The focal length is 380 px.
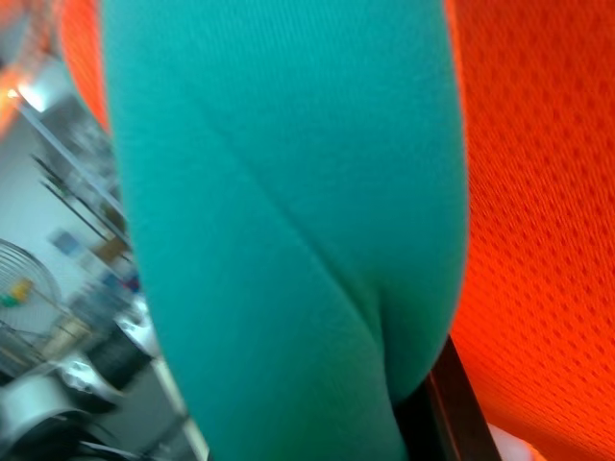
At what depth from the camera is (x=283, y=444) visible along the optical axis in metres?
0.054

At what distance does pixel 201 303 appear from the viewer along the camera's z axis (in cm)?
5.2

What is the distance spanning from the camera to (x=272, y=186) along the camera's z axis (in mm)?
51

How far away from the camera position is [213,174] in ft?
0.165

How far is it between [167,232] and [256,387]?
0.025 metres

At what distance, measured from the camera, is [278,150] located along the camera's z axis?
0.050 m

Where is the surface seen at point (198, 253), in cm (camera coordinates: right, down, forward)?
(-1.4, 0.3, 5.2)

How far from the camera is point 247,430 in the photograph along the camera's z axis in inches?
2.11

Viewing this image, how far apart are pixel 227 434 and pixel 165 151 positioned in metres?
0.041

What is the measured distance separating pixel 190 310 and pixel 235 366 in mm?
10

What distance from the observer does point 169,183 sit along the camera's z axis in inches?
2.02

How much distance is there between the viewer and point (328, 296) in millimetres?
53

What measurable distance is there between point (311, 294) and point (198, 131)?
1.05 inches

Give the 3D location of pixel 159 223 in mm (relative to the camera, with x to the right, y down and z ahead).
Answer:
(-20, -1, 53)

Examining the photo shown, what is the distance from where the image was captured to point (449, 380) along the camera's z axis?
6.2cm

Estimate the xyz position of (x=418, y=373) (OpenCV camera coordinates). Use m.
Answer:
(0.018, 0.023, 0.060)
